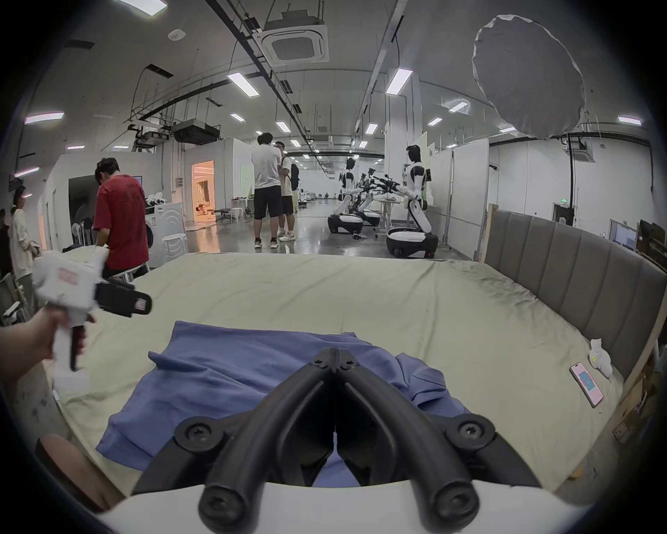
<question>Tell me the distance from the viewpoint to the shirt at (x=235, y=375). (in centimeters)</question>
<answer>31.7</answer>
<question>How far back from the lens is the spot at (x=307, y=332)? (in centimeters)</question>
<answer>46.2</answer>
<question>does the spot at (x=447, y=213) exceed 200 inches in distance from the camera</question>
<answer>No</answer>
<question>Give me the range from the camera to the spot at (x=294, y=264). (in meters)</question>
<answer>0.942</answer>
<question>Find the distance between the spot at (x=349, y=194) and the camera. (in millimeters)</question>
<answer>3845</answer>
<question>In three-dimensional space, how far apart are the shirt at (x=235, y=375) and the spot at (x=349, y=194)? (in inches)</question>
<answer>155.2</answer>
